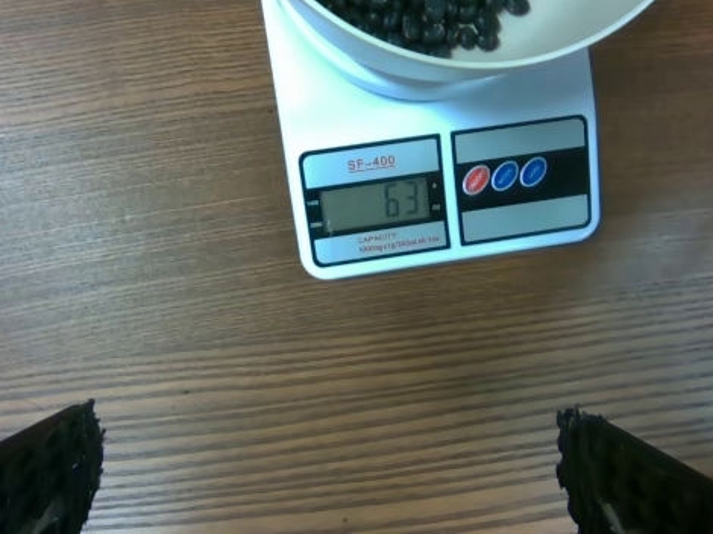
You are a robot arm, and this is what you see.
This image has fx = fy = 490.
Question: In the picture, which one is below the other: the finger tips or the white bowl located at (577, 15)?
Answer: The finger tips appear below the white bowl located at (577, 15) in the picture.

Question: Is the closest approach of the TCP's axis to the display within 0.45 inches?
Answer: No.

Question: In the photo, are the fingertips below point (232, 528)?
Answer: No.

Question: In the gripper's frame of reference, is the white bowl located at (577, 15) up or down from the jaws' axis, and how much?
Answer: Go 2.9 inches up.

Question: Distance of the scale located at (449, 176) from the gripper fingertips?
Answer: roughly 6.7 inches

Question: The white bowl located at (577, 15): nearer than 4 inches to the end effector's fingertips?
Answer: No.

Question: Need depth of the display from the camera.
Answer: It's roughly 9.4 inches from the lens.

